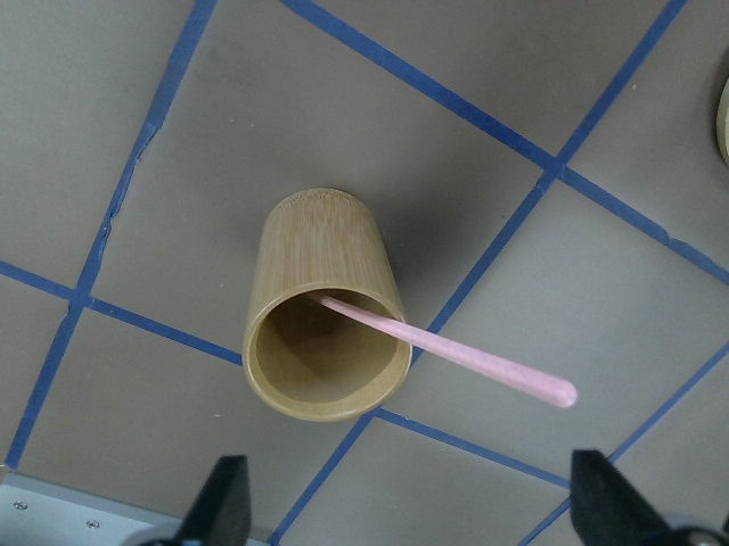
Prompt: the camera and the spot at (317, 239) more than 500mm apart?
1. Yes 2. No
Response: 2. No

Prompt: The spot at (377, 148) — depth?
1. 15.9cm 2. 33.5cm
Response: 2. 33.5cm

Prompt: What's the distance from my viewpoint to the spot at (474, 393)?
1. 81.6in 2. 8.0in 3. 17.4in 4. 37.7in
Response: 3. 17.4in

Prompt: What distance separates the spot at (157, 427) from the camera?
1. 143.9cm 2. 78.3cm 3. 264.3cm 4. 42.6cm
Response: 4. 42.6cm

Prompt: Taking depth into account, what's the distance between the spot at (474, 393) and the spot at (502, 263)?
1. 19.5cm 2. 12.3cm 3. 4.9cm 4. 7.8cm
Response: 2. 12.3cm

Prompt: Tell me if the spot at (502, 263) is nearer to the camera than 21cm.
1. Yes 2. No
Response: 2. No

